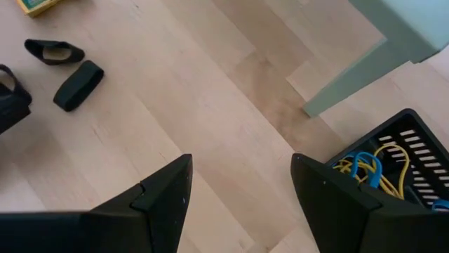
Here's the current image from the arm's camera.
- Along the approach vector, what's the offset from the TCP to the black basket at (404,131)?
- 9.9 cm in the pointing direction.
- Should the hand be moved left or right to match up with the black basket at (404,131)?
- Looks like right.
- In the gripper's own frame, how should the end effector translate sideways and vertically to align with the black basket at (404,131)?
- It's 15.7 cm right and 2.3 cm down in the gripper's frame.
